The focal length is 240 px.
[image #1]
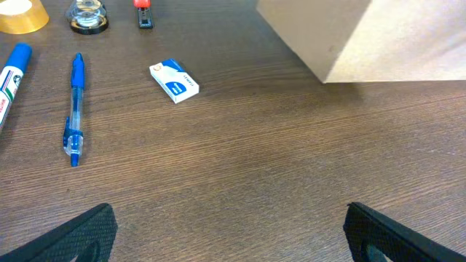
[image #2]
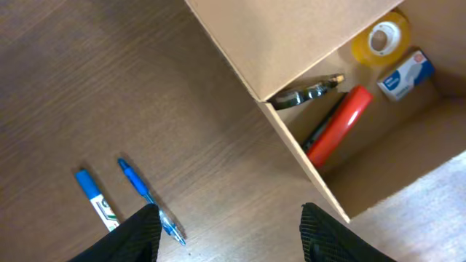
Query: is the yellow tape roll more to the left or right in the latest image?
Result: right
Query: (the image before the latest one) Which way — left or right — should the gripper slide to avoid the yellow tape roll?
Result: right
